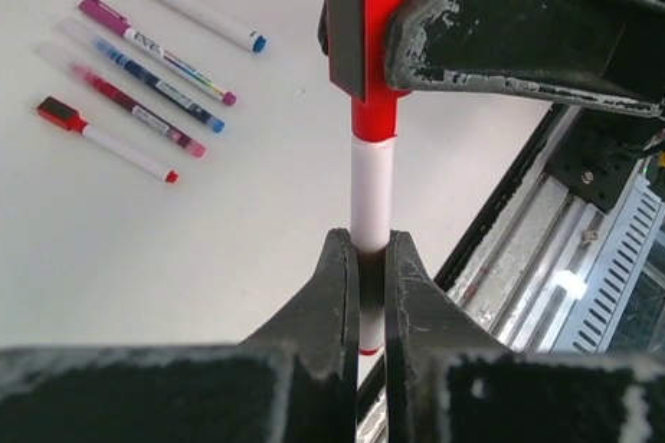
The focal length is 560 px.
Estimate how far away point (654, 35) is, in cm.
12.5
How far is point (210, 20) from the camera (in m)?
0.458
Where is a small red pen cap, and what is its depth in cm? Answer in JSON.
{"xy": [55, 111], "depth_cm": 38.3}
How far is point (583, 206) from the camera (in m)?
0.497
